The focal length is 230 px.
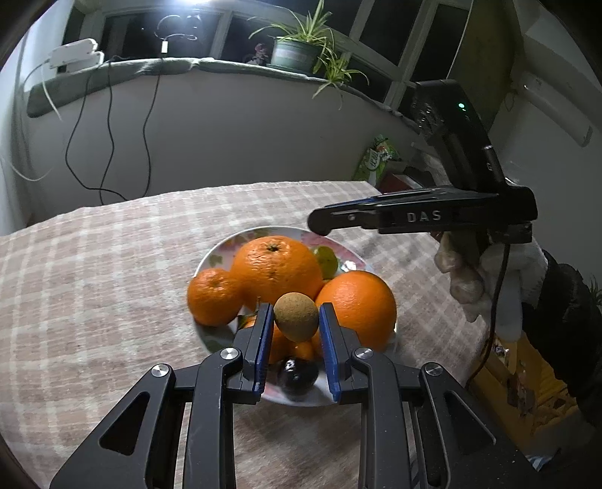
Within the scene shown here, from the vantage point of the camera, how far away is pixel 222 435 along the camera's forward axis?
43 millimetres

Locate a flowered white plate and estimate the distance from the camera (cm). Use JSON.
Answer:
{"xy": [211, 260], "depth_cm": 18.9}

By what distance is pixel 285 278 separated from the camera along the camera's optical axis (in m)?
0.160

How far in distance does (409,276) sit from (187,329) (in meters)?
0.284

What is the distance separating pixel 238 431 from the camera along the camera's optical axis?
0.393ft

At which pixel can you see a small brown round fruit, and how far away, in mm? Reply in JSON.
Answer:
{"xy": [296, 317], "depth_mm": 117}

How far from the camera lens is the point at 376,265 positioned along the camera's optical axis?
299 mm

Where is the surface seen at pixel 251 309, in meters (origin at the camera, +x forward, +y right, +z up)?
(0.153, -0.031, -0.040)

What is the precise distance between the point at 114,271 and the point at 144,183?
16.80 inches

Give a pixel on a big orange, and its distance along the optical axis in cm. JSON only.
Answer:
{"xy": [277, 269], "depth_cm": 16.1}

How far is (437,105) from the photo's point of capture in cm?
10.4

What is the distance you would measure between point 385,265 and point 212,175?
1.707ft

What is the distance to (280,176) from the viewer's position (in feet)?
2.452

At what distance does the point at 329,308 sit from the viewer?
114mm

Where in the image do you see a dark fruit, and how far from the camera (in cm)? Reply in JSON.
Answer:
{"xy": [297, 378], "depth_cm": 12.6}

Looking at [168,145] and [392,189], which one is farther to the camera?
[392,189]

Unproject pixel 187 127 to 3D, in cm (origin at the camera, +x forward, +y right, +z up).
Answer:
(45.9, -26.5, 29.7)

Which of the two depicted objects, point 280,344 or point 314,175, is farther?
point 314,175

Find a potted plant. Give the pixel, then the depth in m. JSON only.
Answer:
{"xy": [297, 53], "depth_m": 0.492}

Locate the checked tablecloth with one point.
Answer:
[94, 282]

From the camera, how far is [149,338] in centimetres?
14.9

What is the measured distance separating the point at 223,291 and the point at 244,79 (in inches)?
21.61

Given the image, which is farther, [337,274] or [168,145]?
[168,145]
